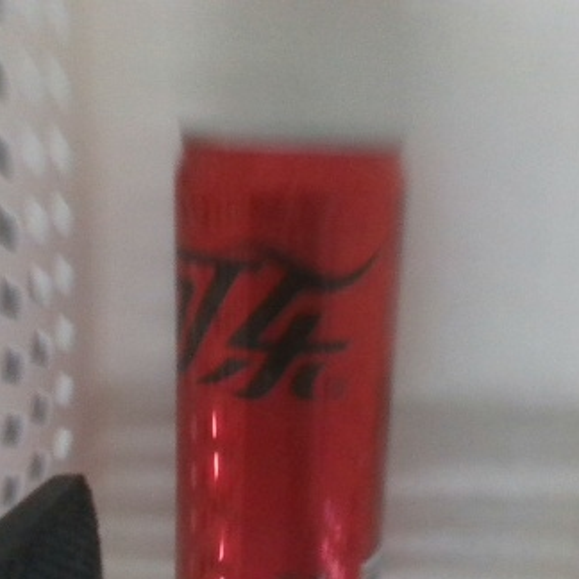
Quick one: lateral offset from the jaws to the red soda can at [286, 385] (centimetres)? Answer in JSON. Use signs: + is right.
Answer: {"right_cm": -1.3}
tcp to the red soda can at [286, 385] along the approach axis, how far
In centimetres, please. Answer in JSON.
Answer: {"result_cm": 4.9}
